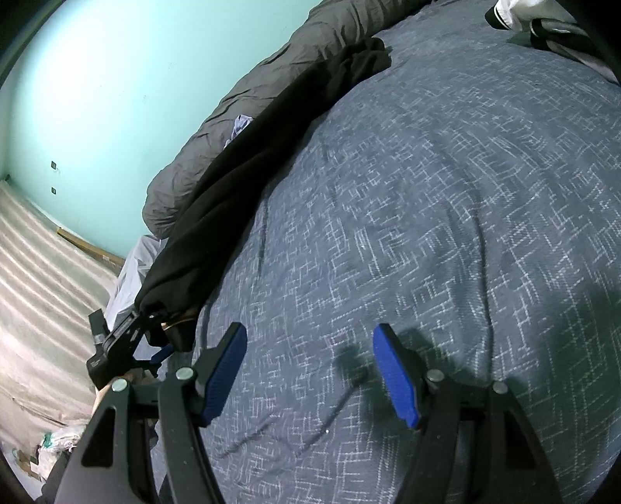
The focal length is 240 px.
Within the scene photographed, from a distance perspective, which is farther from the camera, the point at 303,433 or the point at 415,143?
the point at 415,143

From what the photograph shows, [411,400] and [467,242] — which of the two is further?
[467,242]

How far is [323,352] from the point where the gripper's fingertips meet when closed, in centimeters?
3.6

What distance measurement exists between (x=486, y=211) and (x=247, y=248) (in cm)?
27.2

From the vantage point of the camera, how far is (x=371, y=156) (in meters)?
0.210

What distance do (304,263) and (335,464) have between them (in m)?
0.160

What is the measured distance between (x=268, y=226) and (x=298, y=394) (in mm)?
203

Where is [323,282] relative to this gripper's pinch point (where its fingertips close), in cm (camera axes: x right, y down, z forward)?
(0.9, -2.4, 5.4)

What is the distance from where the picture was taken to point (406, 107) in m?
0.205

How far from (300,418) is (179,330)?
0.262m

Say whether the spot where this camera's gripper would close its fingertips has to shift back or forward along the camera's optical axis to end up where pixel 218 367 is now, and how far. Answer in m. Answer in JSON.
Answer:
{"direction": "back", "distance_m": 0.048}

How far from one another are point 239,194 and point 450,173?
27.6 centimetres

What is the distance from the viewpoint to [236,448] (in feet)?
0.538

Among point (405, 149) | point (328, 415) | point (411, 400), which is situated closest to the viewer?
point (411, 400)

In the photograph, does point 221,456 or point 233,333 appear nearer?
point 233,333

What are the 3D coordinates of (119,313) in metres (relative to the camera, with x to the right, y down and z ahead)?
(-0.973, 0.243, 0.913)

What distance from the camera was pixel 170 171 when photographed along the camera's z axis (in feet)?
2.882

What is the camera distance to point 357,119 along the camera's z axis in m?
0.270

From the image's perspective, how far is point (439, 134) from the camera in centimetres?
15.7

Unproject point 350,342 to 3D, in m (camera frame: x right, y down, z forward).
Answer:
(0.026, 0.049, 0.145)

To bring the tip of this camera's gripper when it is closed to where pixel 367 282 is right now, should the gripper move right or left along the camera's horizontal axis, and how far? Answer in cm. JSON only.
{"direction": "right", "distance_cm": 3.7}

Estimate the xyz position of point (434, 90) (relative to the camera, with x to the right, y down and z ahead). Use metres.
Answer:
(0.138, -0.194, 0.183)

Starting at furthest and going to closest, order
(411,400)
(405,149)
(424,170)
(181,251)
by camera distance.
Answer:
(181,251) → (405,149) → (424,170) → (411,400)

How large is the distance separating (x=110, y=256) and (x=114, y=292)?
0.583 metres

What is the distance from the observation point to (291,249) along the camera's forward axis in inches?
9.13

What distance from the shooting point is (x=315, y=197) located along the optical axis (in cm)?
24.6

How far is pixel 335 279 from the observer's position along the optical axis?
176 millimetres
